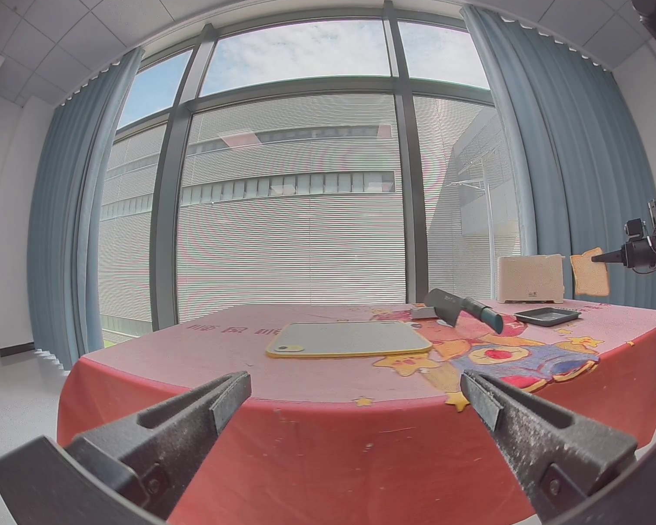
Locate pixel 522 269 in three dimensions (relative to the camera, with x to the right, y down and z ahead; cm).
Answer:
(61.5, 2.2, 57.4)

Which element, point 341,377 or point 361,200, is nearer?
point 341,377

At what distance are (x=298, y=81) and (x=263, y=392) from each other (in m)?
1.46

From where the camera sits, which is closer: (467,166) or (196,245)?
(467,166)

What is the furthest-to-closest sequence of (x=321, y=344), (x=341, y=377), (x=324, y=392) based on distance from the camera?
(x=321, y=344) → (x=341, y=377) → (x=324, y=392)

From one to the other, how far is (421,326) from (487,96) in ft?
4.93

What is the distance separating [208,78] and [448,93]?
1.59 metres

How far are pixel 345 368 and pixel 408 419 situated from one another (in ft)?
0.33

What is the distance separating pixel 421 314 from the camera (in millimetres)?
481

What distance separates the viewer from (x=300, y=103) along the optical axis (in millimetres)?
1144

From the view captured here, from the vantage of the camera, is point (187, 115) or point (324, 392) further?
point (187, 115)

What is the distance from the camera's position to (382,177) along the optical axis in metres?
1.11

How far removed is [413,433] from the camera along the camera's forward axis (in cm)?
15.6

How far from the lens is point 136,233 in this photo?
3.938 feet

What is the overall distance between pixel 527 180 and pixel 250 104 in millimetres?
1567

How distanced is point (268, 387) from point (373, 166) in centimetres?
113.9

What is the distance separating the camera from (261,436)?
0.17 m

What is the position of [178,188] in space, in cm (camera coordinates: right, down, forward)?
(-90.3, -44.2, 120.4)

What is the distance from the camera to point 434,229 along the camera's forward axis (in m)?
1.07

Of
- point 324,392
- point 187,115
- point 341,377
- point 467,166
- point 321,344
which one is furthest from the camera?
point 187,115

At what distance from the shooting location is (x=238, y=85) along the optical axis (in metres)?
1.19

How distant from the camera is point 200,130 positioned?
3.960 ft

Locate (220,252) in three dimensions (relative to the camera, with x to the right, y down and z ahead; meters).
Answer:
(-0.587, -0.055, 1.185)
